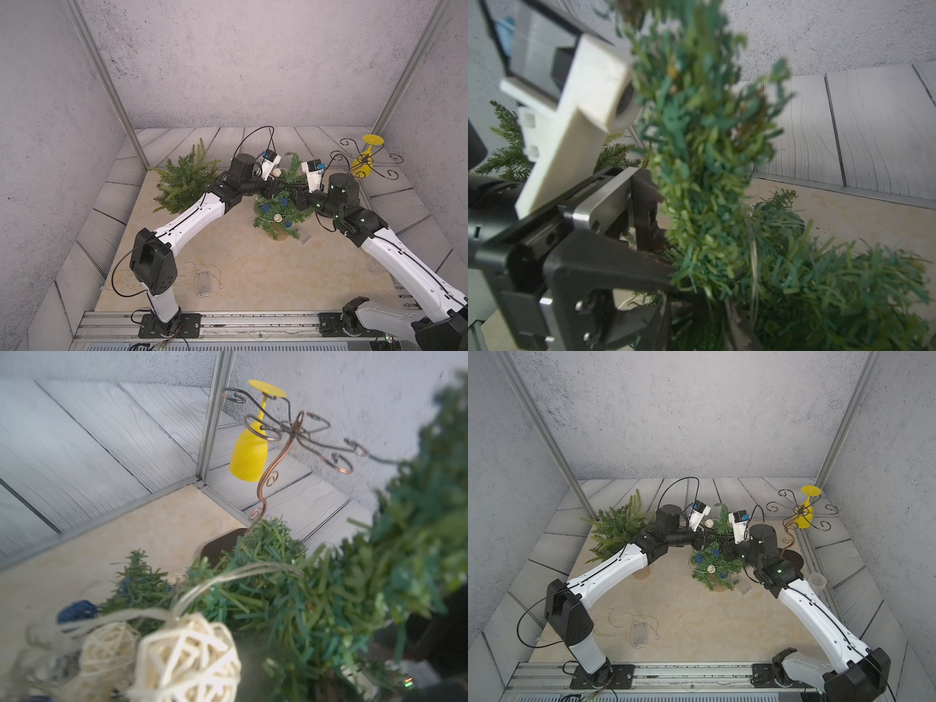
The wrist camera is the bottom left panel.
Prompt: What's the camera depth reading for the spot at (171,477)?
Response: 61.9 centimeters

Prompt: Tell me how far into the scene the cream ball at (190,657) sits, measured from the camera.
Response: 6.1 centimeters

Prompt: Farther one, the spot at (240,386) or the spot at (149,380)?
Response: the spot at (240,386)

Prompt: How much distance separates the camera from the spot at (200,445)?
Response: 65.6 centimeters

